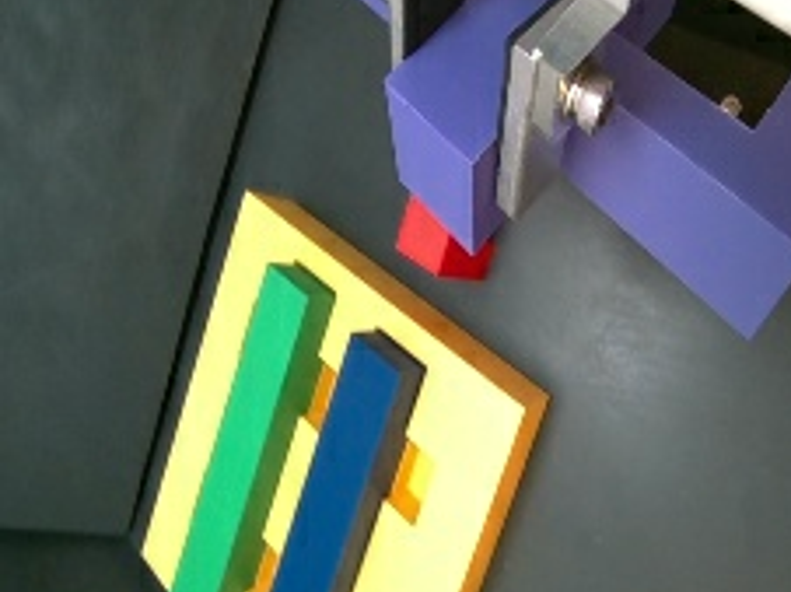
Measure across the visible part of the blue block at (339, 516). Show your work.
Physical size ≈ 4.0 cm
Edges: (302, 505), (369, 526)
Apparent size = sqrt((369 - 302)^2 + (526 - 505)^2) = 70 px
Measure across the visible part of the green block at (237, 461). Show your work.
Physical size ≈ 4.3 cm
Edges: (214, 454), (277, 473)
Apparent size = sqrt((277 - 214)^2 + (473 - 454)^2) = 66 px
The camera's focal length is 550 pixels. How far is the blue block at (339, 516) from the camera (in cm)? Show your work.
Distance = focal length * physical size / apparent size = 550 * 4.0 / 70 = 31.4 cm
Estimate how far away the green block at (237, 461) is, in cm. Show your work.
Distance = focal length * physical size / apparent size = 550 * 4.3 / 66 = 35.8 cm
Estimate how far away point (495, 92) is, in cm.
14.5
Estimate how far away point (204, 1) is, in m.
0.44
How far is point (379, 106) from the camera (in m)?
0.41
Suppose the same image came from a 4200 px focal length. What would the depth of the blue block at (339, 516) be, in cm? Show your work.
Distance = focal length * physical size / apparent size = 4200 * 4.0 / 70 = 240.0 cm
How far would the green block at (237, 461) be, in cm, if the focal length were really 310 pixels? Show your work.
Distance = focal length * physical size / apparent size = 310 * 4.3 / 66 = 20.2 cm
